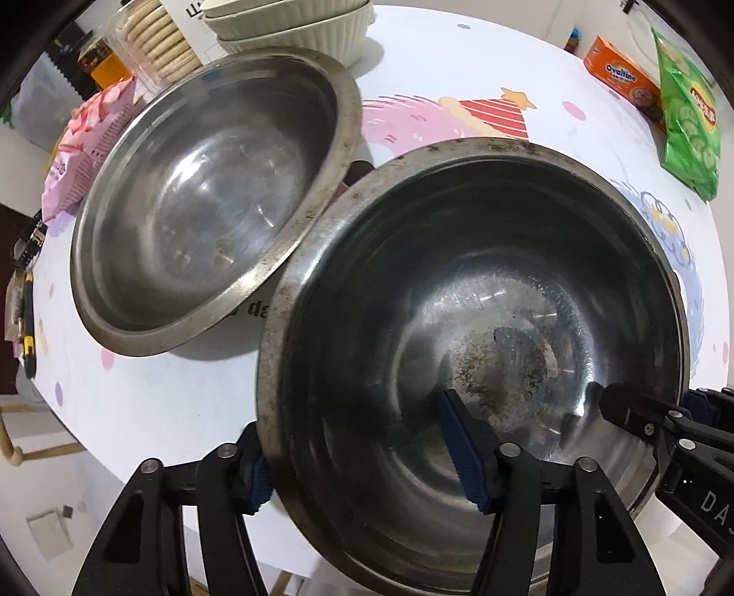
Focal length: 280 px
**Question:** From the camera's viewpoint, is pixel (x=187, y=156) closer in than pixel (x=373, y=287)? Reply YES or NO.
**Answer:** NO

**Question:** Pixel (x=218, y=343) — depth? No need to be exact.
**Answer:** 0.13 m

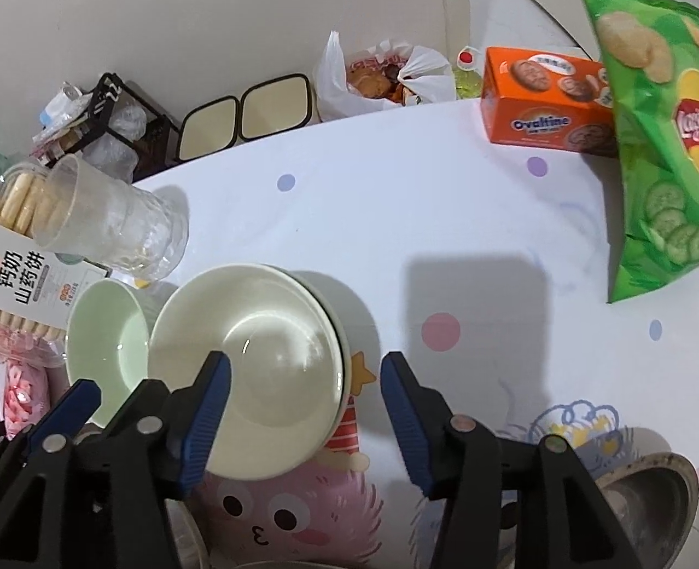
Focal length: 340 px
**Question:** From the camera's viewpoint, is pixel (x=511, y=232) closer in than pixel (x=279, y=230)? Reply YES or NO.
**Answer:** YES

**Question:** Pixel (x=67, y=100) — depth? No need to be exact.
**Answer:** 0.55 m

